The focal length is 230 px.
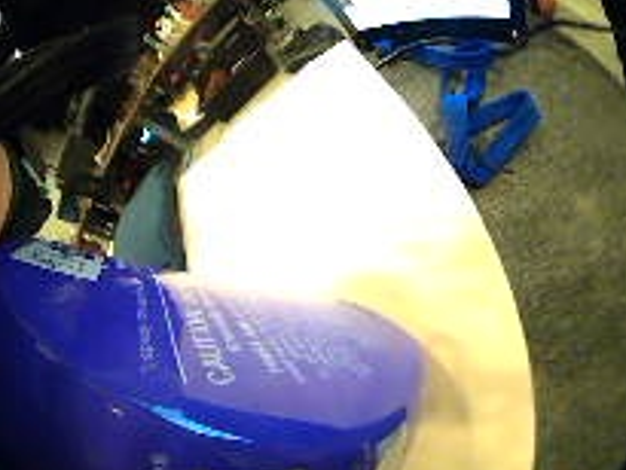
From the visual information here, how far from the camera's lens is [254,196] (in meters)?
0.173

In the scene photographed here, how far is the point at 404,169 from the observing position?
0.341 feet

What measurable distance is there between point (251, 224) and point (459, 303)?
13.8cm

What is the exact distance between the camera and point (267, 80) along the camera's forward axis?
4.238 feet

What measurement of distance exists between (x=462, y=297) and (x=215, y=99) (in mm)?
1697

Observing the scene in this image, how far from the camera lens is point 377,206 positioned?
0.363 ft

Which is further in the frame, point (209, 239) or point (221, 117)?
point (221, 117)

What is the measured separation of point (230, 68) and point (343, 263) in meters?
1.640

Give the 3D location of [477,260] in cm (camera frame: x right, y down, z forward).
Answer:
(6.4, 1.0, 7.9)

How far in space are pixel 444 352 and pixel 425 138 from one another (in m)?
0.093

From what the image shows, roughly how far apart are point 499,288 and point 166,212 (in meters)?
0.276

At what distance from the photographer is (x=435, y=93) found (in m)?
0.108

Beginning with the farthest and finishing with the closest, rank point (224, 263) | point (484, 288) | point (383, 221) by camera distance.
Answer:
point (224, 263) > point (383, 221) > point (484, 288)

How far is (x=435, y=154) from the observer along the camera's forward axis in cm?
9.5

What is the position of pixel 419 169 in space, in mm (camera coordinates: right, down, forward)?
(49, -30, 99)

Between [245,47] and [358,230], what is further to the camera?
[245,47]

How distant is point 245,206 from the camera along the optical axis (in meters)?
0.176

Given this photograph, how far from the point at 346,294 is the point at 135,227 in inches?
10.15

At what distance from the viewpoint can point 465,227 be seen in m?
0.084

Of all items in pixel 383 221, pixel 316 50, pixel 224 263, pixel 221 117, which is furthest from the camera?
pixel 221 117

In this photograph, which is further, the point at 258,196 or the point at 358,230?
the point at 258,196

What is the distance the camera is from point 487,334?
2.77 inches

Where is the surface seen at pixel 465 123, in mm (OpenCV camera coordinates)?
(66, -47, 82)
